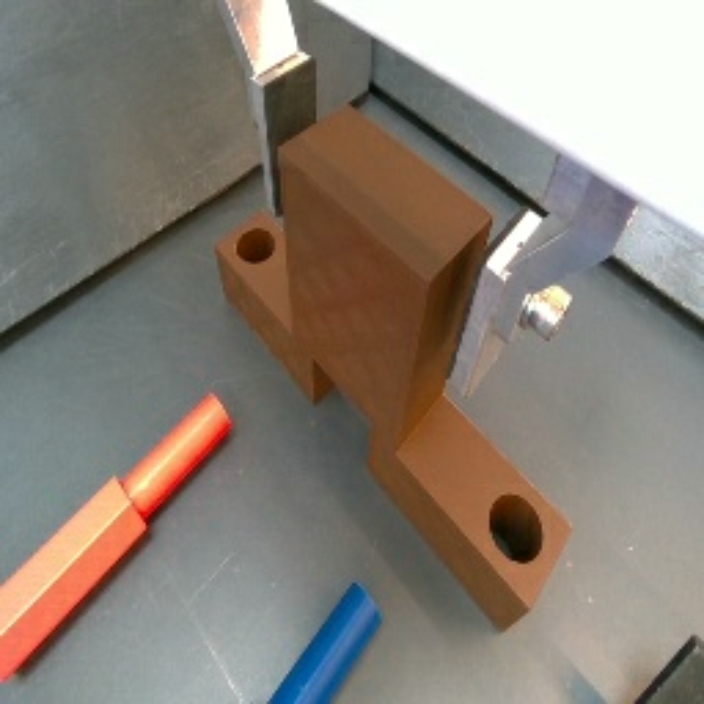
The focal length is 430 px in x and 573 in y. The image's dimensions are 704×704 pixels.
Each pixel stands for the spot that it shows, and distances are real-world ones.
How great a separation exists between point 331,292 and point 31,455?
0.150 meters

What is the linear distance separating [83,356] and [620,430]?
267 millimetres

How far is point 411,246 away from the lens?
0.377 ft

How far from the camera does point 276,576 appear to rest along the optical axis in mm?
171

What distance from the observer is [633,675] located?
0.524 feet

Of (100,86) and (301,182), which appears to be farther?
(100,86)

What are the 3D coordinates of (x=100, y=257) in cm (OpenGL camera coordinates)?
(-13.3, 4.0, -23.4)

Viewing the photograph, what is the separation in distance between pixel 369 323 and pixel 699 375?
0.654ft

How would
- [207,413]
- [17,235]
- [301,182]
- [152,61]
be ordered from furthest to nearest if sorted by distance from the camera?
[152,61]
[17,235]
[207,413]
[301,182]

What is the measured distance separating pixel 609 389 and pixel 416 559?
12.4 cm

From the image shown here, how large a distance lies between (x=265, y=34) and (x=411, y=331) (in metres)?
0.088

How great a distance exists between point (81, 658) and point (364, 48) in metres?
0.325

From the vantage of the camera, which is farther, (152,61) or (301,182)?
(152,61)

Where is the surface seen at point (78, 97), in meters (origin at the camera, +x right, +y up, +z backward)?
(-0.139, 0.101, -0.223)

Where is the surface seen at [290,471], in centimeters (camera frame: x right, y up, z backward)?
(-2.4, -3.9, -19.2)

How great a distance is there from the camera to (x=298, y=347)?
0.623ft

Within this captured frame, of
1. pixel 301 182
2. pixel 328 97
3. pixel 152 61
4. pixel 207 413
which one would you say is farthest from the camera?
pixel 328 97

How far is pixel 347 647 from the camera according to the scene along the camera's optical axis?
146 mm

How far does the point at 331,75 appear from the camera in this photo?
0.310m

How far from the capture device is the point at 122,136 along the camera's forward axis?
236mm

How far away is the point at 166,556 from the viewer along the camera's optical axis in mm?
173

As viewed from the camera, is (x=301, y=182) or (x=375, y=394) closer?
(x=301, y=182)

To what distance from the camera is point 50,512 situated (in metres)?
0.179
